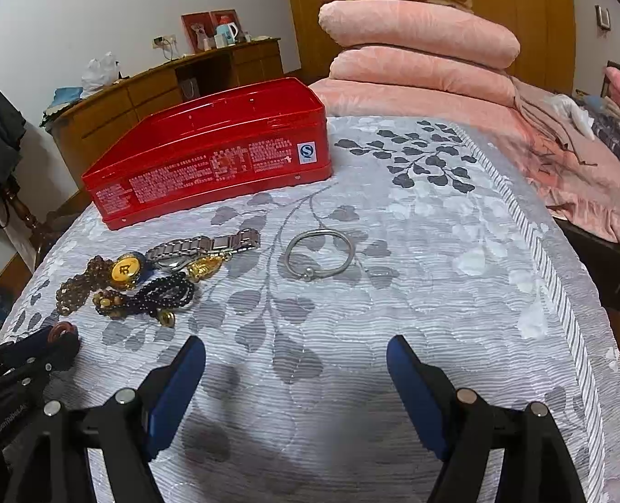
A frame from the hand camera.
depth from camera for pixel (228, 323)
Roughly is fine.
6 inches
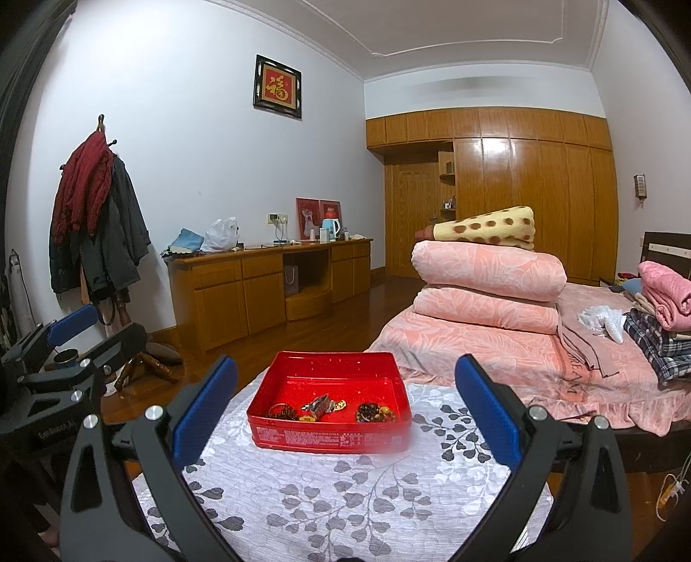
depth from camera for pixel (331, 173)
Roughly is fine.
119 inches
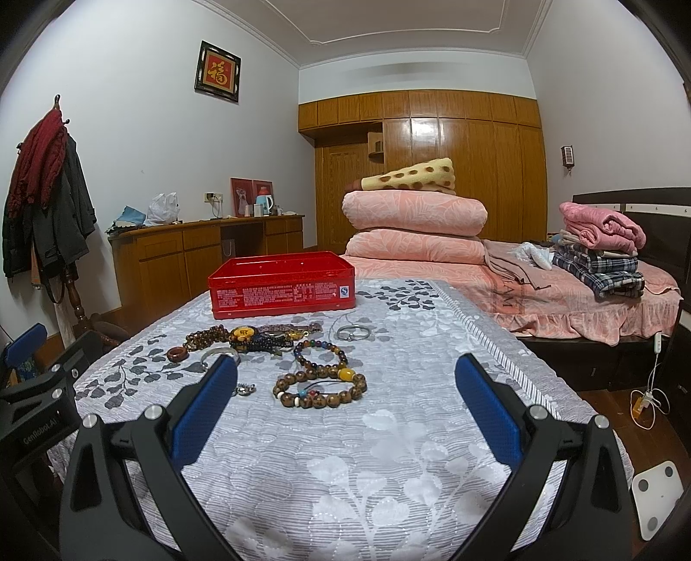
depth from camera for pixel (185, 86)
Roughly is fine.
62 inches
